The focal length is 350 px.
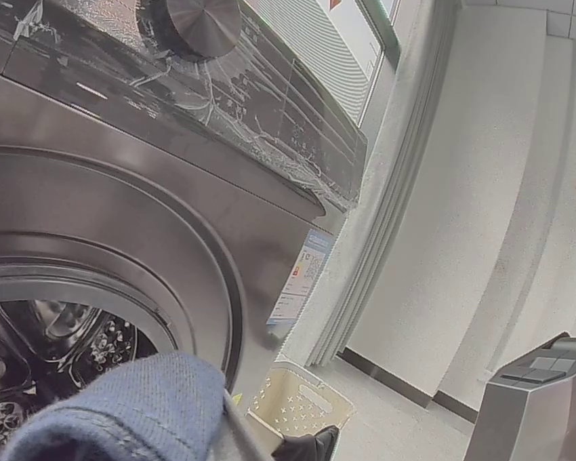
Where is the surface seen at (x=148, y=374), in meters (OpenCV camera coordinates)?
(-0.031, 0.035, 0.076)

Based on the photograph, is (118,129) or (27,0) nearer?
(27,0)

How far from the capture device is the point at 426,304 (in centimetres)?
236.5

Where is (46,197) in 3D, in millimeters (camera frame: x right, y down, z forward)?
(-125, -16, 154)

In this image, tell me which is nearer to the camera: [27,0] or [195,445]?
[195,445]

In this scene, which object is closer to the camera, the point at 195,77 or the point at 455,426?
the point at 195,77

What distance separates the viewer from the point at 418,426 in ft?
6.24

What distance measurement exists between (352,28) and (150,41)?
1890 millimetres

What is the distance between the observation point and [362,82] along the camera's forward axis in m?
2.00

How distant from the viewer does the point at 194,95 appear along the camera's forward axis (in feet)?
0.63

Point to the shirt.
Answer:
(110,437)

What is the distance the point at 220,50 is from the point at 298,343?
198.3 cm

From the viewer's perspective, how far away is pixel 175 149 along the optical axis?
0.20 meters

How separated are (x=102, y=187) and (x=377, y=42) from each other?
2225 mm

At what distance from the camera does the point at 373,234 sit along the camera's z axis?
2.10m

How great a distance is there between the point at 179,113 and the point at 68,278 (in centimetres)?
12.0

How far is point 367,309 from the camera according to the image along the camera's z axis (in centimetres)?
251.9

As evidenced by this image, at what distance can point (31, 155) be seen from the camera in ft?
0.45
